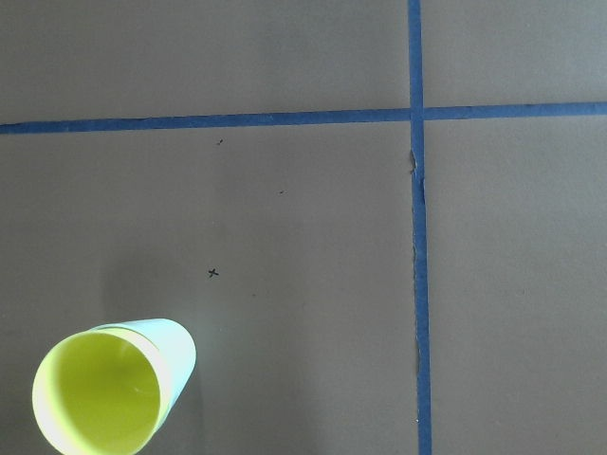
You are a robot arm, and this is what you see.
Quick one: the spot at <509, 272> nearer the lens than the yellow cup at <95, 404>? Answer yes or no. No
